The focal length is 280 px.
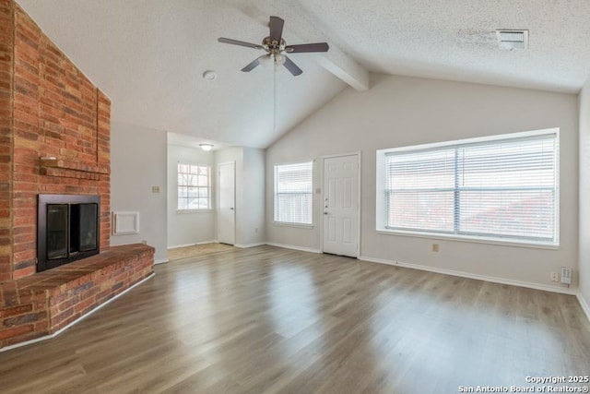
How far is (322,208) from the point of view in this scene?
608 cm

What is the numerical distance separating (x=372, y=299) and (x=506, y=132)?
299cm

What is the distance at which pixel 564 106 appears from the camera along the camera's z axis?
3.50 meters

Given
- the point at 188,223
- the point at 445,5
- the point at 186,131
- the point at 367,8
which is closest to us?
the point at 445,5

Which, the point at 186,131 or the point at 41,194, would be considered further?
the point at 186,131

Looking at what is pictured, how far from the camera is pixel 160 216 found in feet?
16.8

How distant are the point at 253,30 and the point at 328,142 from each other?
2.77 meters

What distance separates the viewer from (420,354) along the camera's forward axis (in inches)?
84.9

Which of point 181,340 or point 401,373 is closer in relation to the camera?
point 401,373

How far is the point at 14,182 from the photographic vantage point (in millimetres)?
2592

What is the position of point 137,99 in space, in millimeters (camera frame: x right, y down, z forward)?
(-2376, -1477, 4215)

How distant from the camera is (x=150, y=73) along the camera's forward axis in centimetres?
386

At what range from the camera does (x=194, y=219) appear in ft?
23.1

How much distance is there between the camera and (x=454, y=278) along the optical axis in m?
4.18

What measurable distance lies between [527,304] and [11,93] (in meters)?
5.73

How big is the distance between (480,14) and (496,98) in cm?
217

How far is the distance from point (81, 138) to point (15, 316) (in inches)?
86.3

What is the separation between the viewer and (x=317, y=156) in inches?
242

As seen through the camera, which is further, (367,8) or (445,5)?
(367,8)

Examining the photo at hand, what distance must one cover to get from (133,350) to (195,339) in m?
0.47

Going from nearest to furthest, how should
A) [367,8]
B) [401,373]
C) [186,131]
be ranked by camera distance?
[401,373] → [367,8] → [186,131]

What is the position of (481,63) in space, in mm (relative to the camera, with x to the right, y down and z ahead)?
(2198, -1574, 3283)

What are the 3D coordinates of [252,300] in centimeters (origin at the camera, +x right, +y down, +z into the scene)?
(-50, 121, 328)
